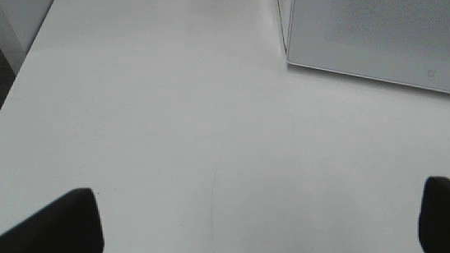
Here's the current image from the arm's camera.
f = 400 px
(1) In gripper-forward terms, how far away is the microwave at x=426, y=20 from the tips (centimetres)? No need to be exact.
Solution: ~38 centimetres
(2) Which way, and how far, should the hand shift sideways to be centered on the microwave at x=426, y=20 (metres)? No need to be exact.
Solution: 0.19 metres to the right
